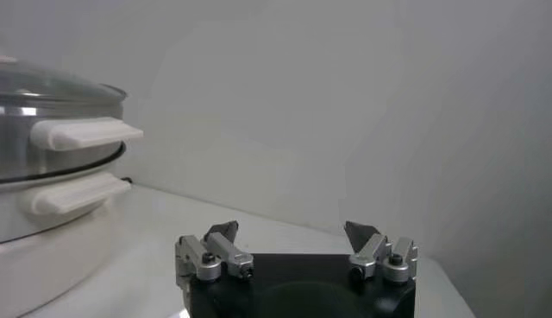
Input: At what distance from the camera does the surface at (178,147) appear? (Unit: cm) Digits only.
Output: 60.9
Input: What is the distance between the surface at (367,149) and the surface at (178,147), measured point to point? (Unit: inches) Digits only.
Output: 15.3
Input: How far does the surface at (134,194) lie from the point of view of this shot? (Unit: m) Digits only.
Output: 0.586
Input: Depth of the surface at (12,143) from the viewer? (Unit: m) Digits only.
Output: 0.223
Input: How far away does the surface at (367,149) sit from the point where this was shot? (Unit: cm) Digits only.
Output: 54.2
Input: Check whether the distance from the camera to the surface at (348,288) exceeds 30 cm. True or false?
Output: false
